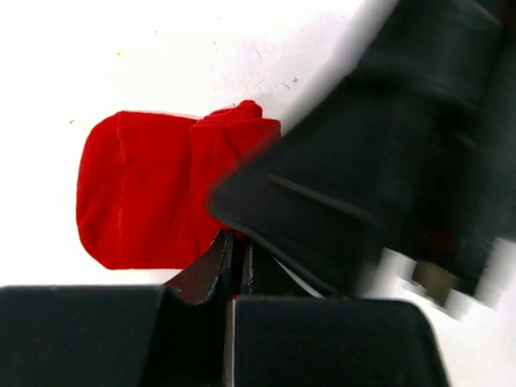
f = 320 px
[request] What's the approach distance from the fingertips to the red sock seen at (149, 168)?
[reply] 26 mm.
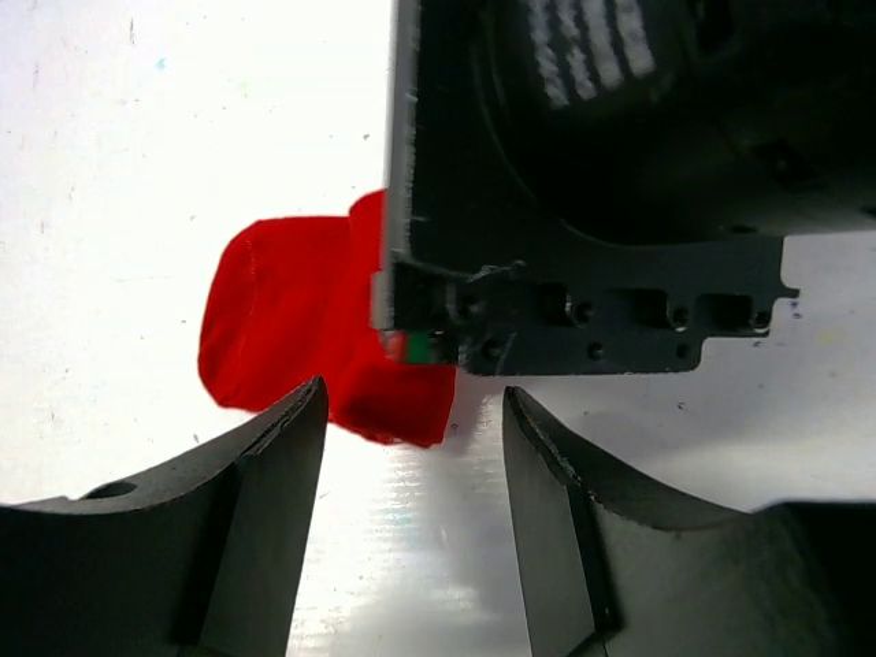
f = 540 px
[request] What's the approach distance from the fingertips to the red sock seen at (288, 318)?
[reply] 55 mm.
